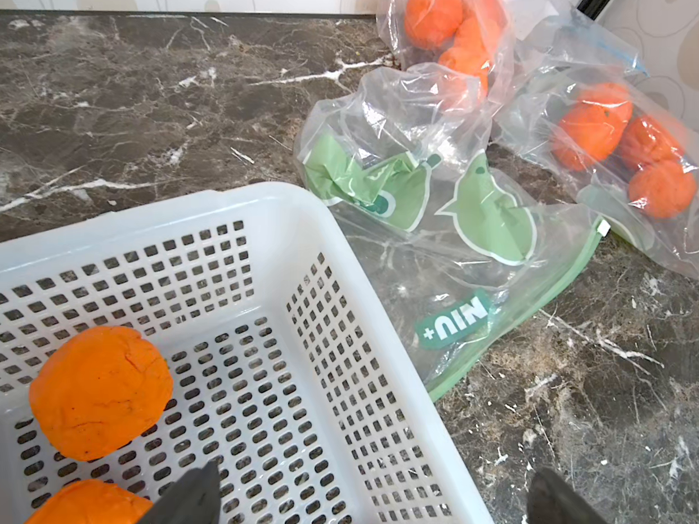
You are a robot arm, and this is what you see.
Is the pointing axis of your fingers within 4 cm of the bag @ (x=469, y=254)? (Y/N) Answer: N
gripper to the orange @ (x=101, y=390): go left or go right? Tell me briefly. Answer: I'm going with left.
If the end effector travels 10 cm straight along where it's pointed, does it stop short of the bag @ (x=469, y=254)? (Y/N) Answer: Y
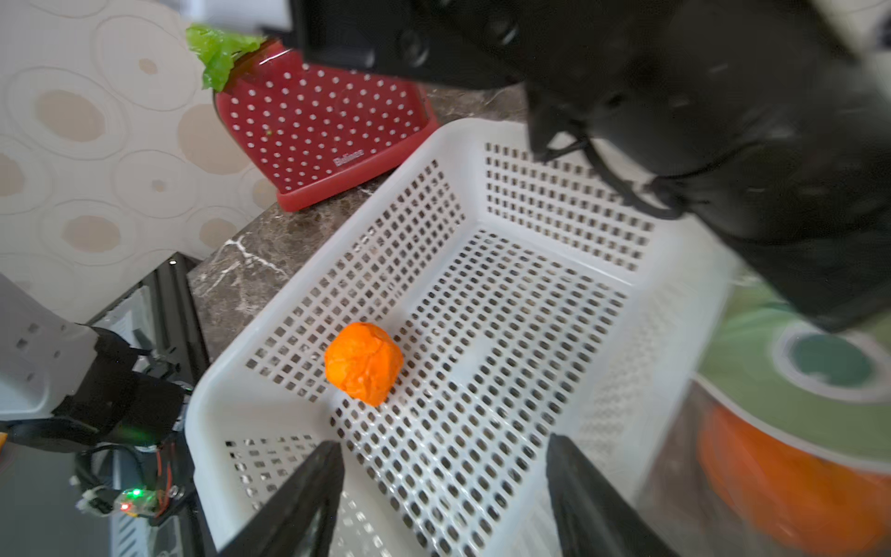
gripper to the orange @ (x=363, y=356): go left or go right? Tell me briefly. Answer: I'm going with left.
If the end effector travels 10 cm straight along where it's pointed, does it stop short of the basket @ (x=545, y=300)? (Y/N) Answer: Y
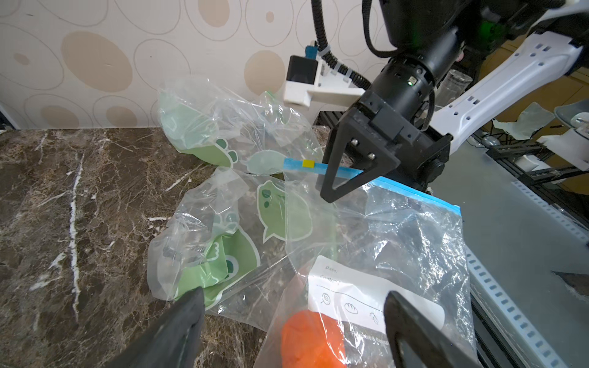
gripper to the bag @ (x=240, y=134): go left or go right? Tell me briefly. Answer: I'm going with left.
If the end effector travels 60 cm straight along where it's pointed, does it stop short of the bag @ (x=240, y=134)? (Y/N) Answer: N
